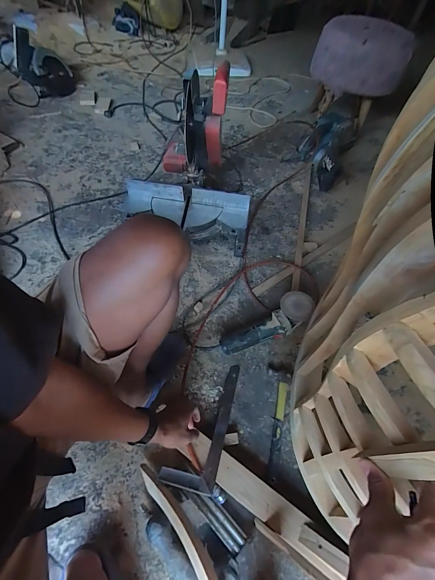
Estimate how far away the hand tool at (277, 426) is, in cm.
67.1
